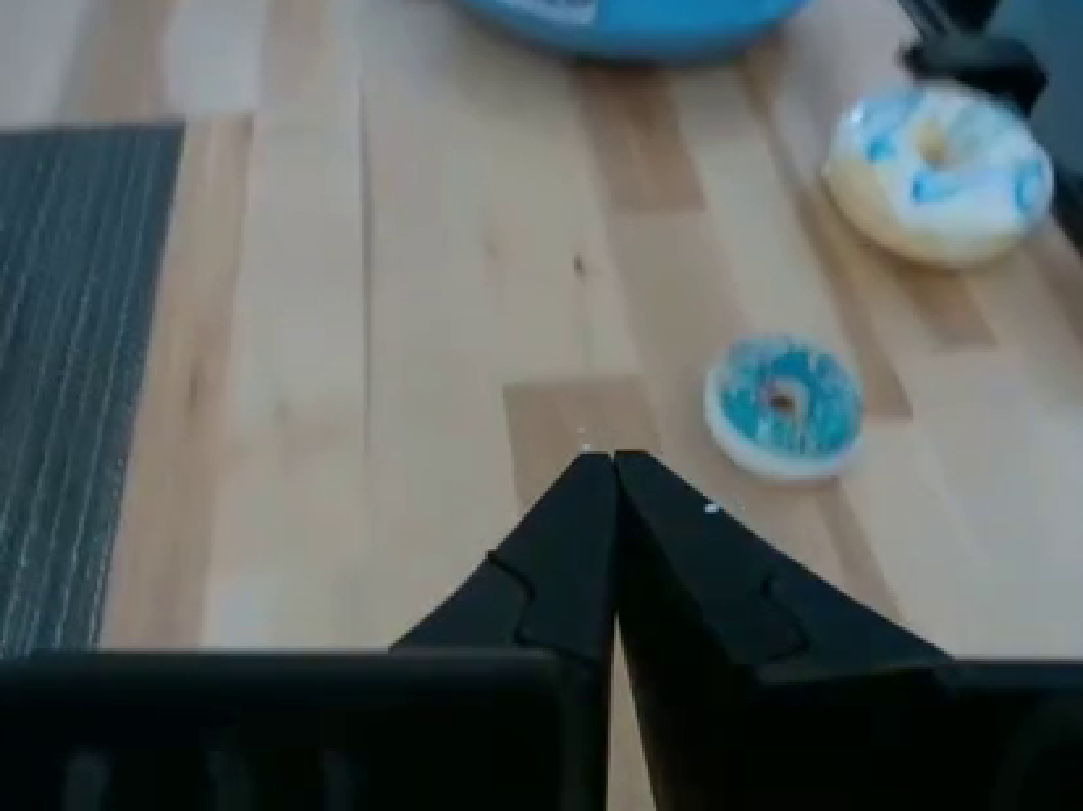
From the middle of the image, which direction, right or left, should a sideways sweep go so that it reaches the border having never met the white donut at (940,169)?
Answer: left
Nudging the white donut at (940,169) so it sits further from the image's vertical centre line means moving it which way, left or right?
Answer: right
